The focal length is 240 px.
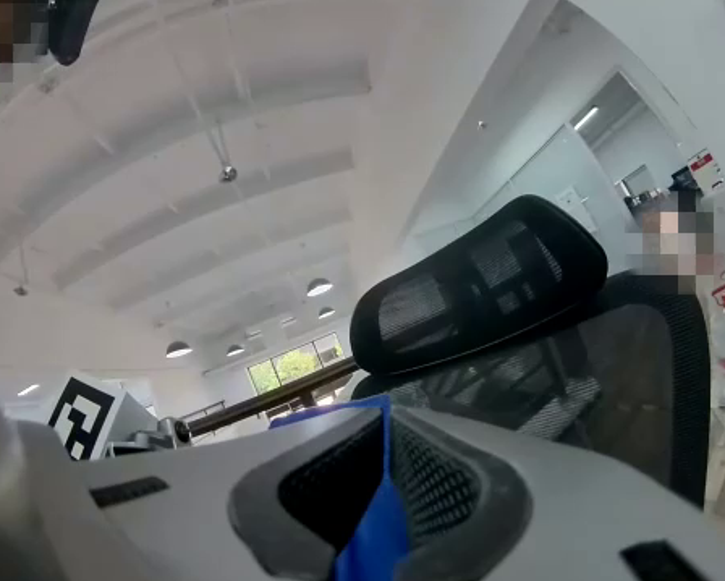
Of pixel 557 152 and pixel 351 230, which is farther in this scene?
pixel 351 230

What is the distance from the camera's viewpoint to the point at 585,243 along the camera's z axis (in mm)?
180

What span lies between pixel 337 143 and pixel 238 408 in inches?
133.39

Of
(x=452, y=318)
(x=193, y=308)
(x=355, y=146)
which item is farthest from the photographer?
(x=193, y=308)

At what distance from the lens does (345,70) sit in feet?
6.921

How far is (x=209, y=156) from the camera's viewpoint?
2.551m

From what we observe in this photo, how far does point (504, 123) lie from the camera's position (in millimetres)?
2601

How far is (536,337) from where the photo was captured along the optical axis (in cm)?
25.6

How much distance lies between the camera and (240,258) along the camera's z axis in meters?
4.360

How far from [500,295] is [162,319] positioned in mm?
6412

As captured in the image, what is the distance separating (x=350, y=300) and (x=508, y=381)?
19.938ft

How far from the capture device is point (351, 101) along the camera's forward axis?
253.2cm

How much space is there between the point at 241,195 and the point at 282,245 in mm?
1569

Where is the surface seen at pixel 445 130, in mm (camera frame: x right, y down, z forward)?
(617, -1237, 1613)

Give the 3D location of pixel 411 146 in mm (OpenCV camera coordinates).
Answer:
(452, -1386, 2116)

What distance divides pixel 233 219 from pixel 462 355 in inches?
164.98

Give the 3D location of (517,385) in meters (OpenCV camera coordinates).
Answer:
(0.193, 0.123, 0.264)

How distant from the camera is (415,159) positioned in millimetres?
2158

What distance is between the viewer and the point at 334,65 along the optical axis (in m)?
2.016

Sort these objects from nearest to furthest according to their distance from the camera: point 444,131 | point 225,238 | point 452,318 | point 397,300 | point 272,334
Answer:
point 452,318 < point 397,300 < point 444,131 < point 225,238 < point 272,334

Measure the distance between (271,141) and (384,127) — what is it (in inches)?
54.96

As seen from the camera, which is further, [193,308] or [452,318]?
[193,308]

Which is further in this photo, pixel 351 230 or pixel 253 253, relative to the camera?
pixel 351 230
